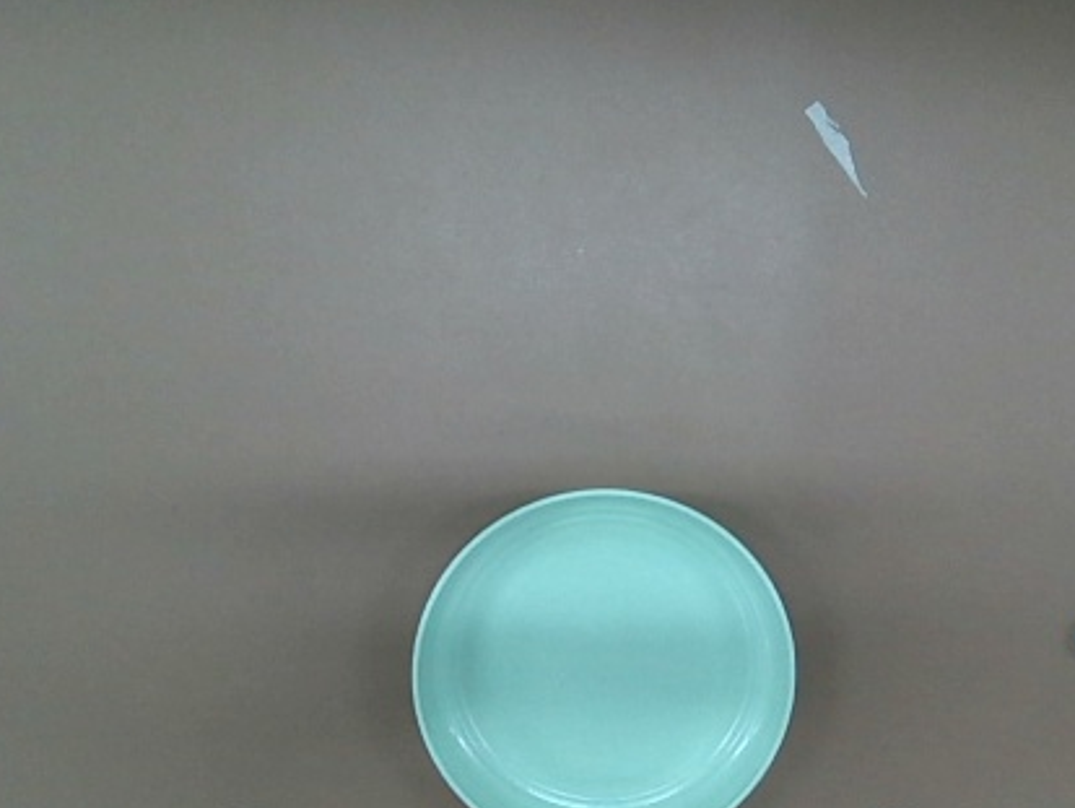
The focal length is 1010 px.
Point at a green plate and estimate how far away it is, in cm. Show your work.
Location: (603, 645)
Endpoints: (414, 674), (793, 674)
Span in the image = 793 - 414 = 379 px
True span ≈ 19.9 cm
Distance = focal length * true span / span in the image = 1010 * 19.9 / 379 = 53.0 cm
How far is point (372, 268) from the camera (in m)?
0.524
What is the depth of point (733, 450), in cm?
54.1
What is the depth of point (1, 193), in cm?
51.3
